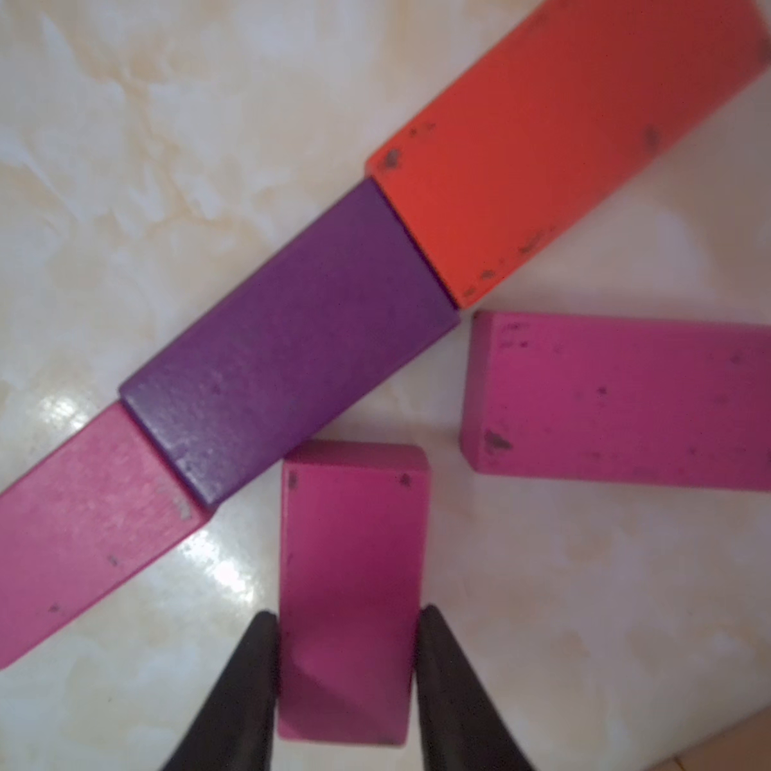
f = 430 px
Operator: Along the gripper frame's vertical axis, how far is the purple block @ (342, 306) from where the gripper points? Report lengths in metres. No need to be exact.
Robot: The gripper's vertical error to the purple block @ (342, 306), expressed in its own frame, is 0.07 metres up.
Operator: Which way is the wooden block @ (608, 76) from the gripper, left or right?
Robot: That's right.
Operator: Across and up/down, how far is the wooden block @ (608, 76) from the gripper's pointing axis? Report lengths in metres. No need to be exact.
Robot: To center the wooden block @ (608, 76) on the tool axis, the gripper moves 0.04 metres right and 0.10 metres up.
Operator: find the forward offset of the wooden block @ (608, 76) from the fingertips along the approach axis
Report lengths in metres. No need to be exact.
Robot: Still 0.02 metres.
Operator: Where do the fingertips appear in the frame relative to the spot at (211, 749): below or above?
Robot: The fingertips appear above the spot at (211, 749) in the frame.
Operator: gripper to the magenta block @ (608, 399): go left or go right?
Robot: Right, I think.
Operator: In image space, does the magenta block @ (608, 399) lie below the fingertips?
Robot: No.
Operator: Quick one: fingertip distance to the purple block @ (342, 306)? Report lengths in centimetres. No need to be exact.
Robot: 7 centimetres in a straight line.
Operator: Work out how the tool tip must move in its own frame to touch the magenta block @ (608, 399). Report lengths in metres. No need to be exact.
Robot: Shift 0.05 metres right, 0.05 metres up and 0.01 metres forward.
